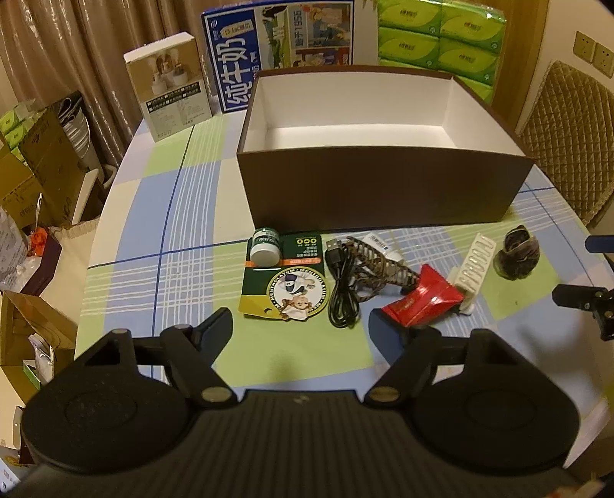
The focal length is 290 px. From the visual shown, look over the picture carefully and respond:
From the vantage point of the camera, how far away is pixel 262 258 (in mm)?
305

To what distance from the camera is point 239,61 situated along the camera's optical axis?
1.475 ft

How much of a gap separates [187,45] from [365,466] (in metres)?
0.569

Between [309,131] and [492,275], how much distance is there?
0.366 meters

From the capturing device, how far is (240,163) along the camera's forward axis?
254mm

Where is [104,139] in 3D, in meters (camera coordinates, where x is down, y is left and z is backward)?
(-0.583, 1.094, -1.243)

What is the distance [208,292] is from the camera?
0.979ft

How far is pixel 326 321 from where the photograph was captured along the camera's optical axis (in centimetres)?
27.2

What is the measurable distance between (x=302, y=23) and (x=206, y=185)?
348 mm

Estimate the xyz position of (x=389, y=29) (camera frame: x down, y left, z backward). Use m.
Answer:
(-0.441, -0.182, -0.446)

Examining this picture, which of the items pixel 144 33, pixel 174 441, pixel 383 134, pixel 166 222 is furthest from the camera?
pixel 144 33

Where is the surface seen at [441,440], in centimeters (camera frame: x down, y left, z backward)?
(3.9, -2.8, -4.1)

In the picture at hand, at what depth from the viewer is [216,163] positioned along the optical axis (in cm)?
43.4

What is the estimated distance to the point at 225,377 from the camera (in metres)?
0.240

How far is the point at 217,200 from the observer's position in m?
0.384

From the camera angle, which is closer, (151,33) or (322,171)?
(322,171)

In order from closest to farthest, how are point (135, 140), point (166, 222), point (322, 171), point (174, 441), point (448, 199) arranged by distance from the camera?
point (174, 441), point (322, 171), point (448, 199), point (166, 222), point (135, 140)

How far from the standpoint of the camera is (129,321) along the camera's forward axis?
277mm

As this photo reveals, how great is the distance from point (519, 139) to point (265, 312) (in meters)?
0.372

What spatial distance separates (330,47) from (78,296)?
2.827ft

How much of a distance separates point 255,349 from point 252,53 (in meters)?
0.494

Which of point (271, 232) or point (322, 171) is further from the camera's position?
point (271, 232)
